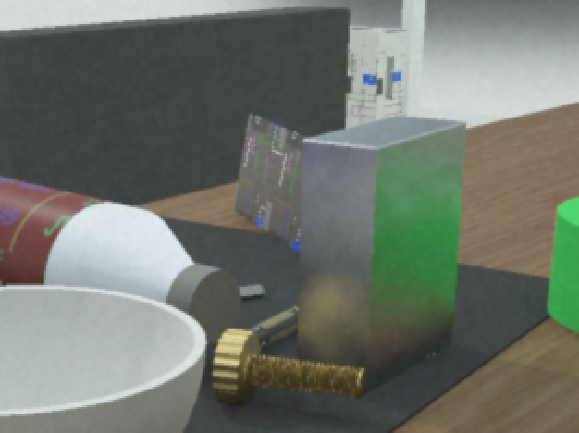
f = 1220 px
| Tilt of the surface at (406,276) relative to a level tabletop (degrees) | 90° |
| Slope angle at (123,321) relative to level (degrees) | 81° |
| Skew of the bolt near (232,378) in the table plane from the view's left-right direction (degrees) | 17° |
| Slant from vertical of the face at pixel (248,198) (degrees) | 10° |
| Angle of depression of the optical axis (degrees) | 13° |
